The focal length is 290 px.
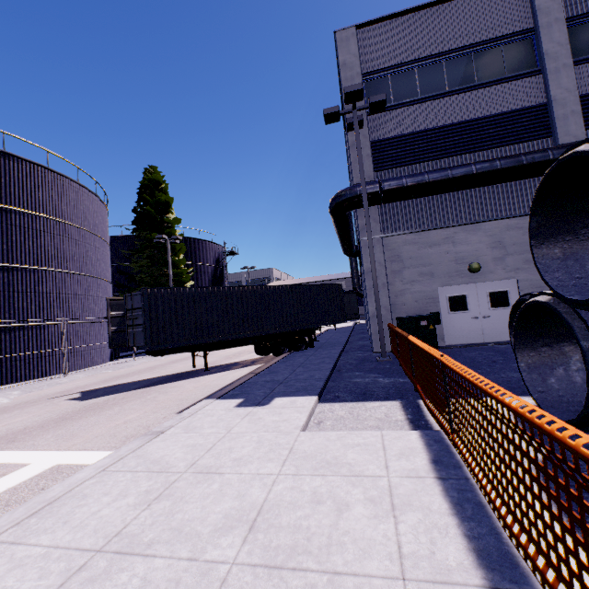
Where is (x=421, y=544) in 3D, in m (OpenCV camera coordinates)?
(0.98, 1.92, 2.27)

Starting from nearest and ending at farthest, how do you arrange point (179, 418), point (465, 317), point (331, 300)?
point (179, 418), point (465, 317), point (331, 300)

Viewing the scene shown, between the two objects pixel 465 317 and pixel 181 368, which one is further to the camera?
pixel 181 368

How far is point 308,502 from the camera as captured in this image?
2900 millimetres

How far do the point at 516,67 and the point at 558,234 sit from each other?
1291cm

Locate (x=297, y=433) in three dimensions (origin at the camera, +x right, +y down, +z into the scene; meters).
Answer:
(0.05, 2.19, 4.62)

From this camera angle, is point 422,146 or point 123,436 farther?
point 422,146

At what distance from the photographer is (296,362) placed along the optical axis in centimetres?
1173

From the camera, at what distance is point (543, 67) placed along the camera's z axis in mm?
11938

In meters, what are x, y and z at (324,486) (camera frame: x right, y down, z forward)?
(0.32, 2.05, 3.15)

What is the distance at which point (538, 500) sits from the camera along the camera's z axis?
187 cm

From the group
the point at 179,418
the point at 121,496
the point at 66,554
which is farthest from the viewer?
the point at 179,418

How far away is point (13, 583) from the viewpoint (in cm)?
228

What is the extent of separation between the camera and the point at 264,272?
78812 mm

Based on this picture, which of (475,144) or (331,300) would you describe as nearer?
(475,144)

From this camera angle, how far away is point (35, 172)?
16906mm

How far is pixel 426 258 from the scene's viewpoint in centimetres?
1273

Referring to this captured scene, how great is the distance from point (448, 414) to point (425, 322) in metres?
8.04

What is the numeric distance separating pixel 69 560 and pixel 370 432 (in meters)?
3.60

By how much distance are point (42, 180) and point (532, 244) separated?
75.8 ft

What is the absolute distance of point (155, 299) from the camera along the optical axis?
38.2 feet

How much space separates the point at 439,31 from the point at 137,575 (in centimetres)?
1911

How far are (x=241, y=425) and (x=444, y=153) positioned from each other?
13.6m
